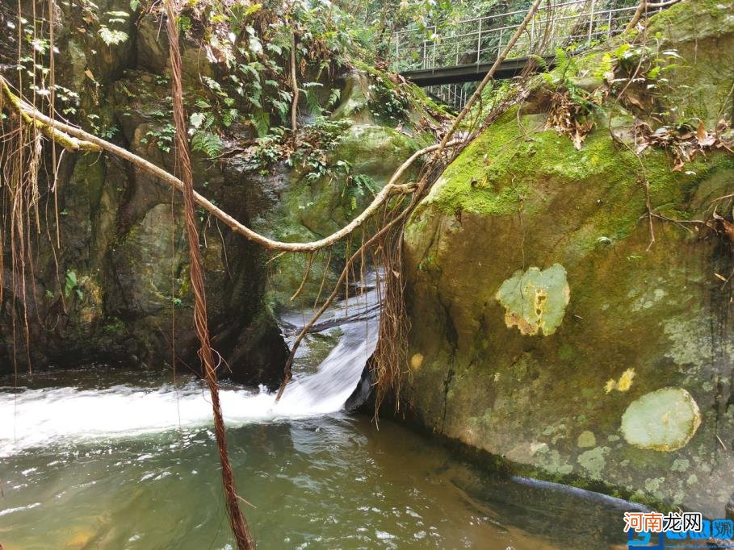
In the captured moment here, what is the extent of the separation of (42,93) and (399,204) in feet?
9.44

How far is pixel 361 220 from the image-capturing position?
375 centimetres

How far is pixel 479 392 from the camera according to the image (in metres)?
3.81

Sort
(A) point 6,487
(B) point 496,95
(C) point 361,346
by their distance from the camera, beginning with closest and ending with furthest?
(A) point 6,487
(B) point 496,95
(C) point 361,346

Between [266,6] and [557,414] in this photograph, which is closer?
[557,414]

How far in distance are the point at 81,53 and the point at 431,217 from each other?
5730 mm

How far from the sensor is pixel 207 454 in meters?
4.13

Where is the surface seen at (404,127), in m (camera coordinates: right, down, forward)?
(0.79, -3.07, 9.16)

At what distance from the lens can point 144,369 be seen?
672cm

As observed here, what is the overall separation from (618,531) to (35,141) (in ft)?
14.5

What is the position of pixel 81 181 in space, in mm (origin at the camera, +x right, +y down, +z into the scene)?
(-4191, -1371, 6461)

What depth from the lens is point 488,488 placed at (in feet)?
11.2

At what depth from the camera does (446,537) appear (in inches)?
116

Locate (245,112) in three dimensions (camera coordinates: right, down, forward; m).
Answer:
(-2.07, -2.78, 7.50)

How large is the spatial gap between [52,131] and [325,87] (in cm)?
688

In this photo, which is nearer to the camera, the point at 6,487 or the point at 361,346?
the point at 6,487

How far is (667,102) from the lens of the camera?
367cm

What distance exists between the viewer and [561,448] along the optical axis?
3.40 meters

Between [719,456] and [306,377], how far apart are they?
4.34m

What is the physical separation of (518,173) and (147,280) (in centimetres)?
554

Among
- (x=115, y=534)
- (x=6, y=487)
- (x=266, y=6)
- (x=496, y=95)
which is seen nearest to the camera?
(x=115, y=534)

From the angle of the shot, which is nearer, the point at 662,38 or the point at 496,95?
the point at 662,38

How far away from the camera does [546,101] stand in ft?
12.9
